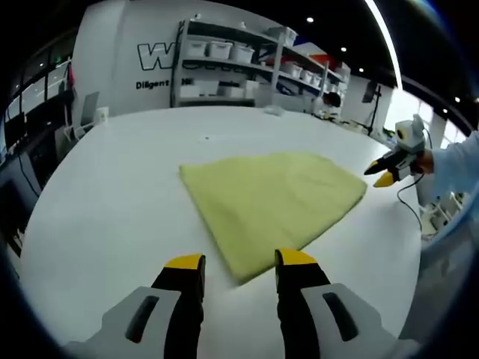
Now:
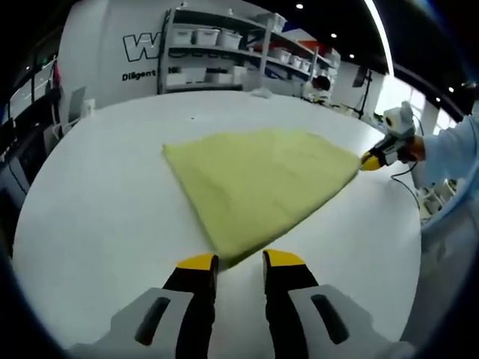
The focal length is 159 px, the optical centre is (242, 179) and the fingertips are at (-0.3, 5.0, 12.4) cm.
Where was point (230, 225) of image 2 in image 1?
[243, 248]
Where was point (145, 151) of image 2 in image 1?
[161, 171]
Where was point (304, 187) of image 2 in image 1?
[311, 213]
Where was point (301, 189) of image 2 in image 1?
[309, 215]
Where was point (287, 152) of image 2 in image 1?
[296, 176]
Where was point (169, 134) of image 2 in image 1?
[183, 154]
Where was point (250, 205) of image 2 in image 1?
[261, 229]
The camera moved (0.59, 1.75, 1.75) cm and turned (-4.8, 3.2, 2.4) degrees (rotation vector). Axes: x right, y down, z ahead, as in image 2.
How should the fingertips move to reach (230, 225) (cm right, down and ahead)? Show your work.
In image 1: (243, 248)
Lens distortion: small
With the camera's turn undone = (243, 248) rotated by (4.8, -3.2, -2.4) degrees = (237, 233)
Disparity in y = 233 - 225 = 8 px, too small to triangulate
Estimated depth ~ 14.4 cm
Right of the camera = (x - centre x) * depth / focal length = (230 - 242) * 14.4 / 159 = -1.1 cm
Down from the camera = (y - centre y) * depth / focal length = (225 - 179) * 14.4 / 159 = 4.2 cm
From the fingertips = (right, down, depth) - fingertips = (-1.1, 4.2, 14.4) - (-0.3, 5.0, 12.4) = (-0.8, -0.8, 2.0) cm
Between the fingers? no
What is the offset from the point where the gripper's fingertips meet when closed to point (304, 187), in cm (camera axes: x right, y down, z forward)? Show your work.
In image 1: (311, 213)
Lens distortion: small
With the camera's turn undone = (311, 213) rotated by (4.8, -3.2, -2.4) degrees = (301, 196)
Disparity in y = 196 - 187 = 9 px, too small to triangulate
Estimated depth ~ 21.2 cm
Right of the camera ~ 8.7 cm
Down from the camera ~ 1.2 cm
From the fingertips = (right, down, depth) - fingertips = (8.7, 1.2, 21.2) - (-0.3, 5.0, 12.4) = (9.0, -3.8, 8.8) cm
Between the fingers? no
